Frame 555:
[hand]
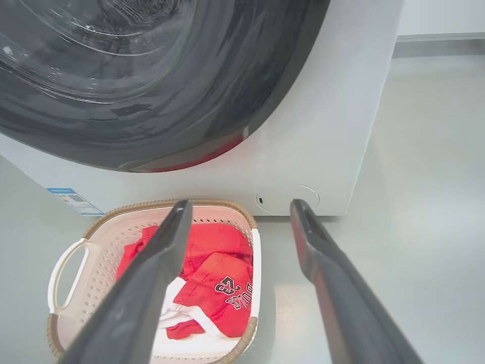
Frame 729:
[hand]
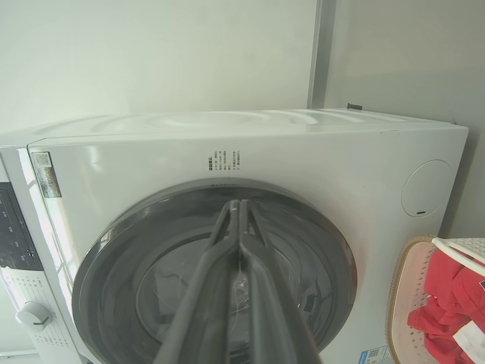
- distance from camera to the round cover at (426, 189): 44.3 cm
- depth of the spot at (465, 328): 33.8 cm
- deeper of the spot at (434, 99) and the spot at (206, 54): the spot at (206, 54)
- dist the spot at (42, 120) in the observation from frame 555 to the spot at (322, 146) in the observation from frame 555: 37.5 cm
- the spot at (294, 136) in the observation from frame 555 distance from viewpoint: 34.4 cm
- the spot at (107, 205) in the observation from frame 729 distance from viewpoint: 37.7 cm
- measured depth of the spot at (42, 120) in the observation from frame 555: 33.3 cm
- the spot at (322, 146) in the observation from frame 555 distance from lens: 35.3 cm
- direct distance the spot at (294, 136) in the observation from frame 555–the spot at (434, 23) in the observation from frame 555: 73.1 cm
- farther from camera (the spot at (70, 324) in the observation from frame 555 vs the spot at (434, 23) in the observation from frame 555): the spot at (434, 23) in the observation from frame 555
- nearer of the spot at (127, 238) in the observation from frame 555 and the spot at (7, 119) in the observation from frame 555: the spot at (7, 119) in the observation from frame 555
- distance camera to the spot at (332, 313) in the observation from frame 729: 46.1 cm
